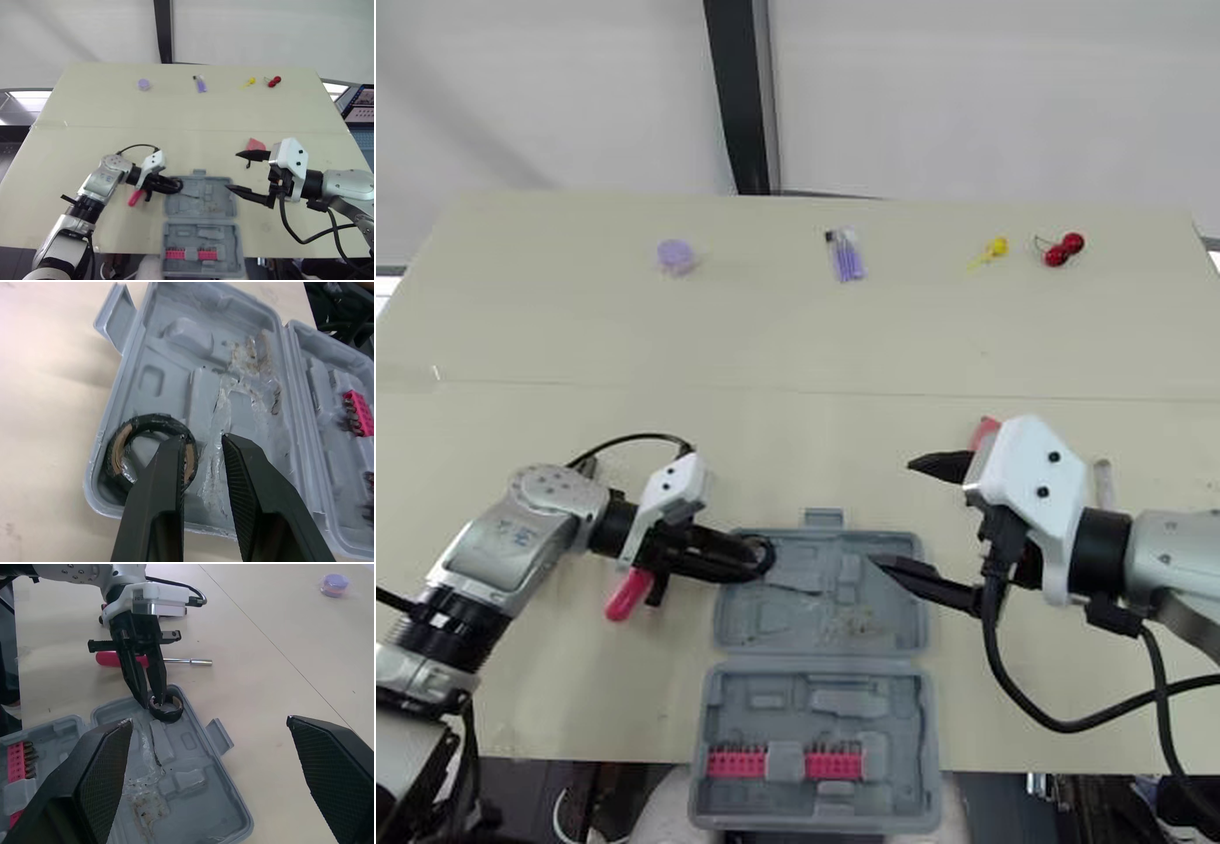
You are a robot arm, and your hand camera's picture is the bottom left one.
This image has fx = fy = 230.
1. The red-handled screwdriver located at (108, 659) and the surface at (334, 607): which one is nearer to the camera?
I'd say the red-handled screwdriver located at (108, 659).
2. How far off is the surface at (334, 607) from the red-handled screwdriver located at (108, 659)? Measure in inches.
They're about 17.7 inches apart.
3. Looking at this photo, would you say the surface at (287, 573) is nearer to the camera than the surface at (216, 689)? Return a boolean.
False
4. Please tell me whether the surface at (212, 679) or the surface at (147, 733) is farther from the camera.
That's the surface at (212, 679).
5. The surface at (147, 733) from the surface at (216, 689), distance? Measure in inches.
Best guess: 4.6 inches.
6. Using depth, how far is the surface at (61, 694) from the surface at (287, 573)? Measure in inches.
21.3 inches or so.
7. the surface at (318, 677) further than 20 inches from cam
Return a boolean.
False
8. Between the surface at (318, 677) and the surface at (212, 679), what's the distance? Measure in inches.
Close to 6.5 inches.
